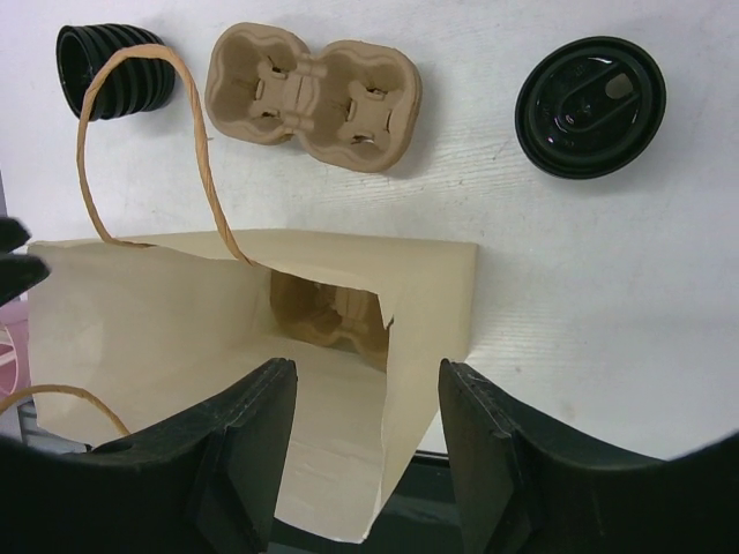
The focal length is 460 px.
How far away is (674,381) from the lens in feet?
1.236

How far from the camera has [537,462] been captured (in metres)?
0.069

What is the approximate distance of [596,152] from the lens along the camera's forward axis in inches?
11.25

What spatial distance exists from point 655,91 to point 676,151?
0.106 metres

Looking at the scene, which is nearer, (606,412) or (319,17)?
(606,412)

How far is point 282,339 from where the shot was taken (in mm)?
443

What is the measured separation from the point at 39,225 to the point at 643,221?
757 mm

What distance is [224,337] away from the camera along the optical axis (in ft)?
1.330

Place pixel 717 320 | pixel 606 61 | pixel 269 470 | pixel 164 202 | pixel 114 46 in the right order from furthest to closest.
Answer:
pixel 164 202 > pixel 114 46 > pixel 717 320 > pixel 606 61 > pixel 269 470

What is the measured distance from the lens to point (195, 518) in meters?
0.070

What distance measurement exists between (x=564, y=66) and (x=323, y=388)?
0.279 meters

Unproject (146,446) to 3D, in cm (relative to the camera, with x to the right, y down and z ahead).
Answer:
(-3.7, 2.9, 7.6)

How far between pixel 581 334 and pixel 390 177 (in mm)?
227

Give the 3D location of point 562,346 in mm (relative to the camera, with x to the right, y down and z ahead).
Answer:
(176, 64, 407)

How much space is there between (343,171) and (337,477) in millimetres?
306

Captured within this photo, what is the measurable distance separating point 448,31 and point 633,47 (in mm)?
177

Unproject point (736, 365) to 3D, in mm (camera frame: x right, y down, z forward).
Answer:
(295, 72, 359)

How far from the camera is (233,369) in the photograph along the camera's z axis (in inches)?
14.67

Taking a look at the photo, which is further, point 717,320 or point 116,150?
point 116,150

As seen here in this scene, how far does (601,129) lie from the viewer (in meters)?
0.283

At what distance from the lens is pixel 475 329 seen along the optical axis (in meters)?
0.435

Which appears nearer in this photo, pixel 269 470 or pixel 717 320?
pixel 269 470

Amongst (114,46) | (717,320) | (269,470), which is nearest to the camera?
(269,470)
